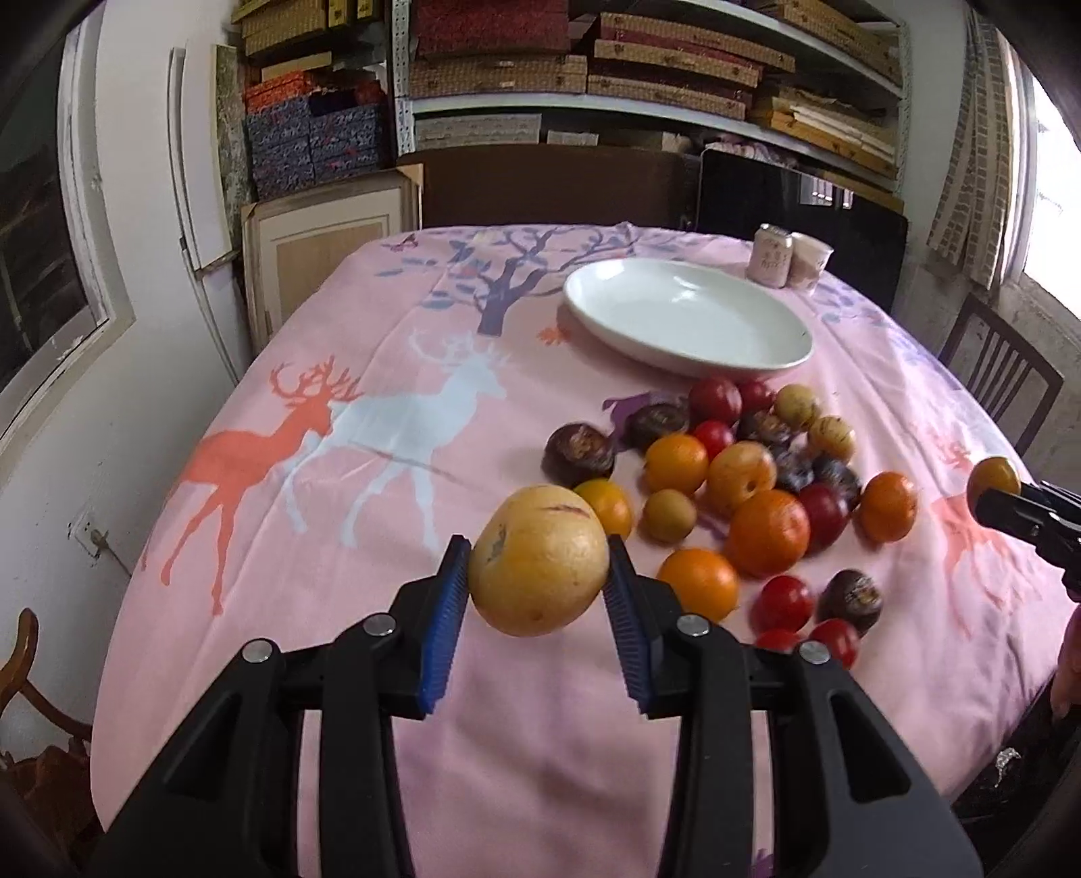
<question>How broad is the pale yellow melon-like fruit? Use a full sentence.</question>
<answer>To grasp the pale yellow melon-like fruit, the gripper must open about 3.6 centimeters.</answer>
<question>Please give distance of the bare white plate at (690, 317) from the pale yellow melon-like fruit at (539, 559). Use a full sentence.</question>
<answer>In the real scene, the bare white plate and the pale yellow melon-like fruit are separated by 38.6 centimeters, point to point.</answer>
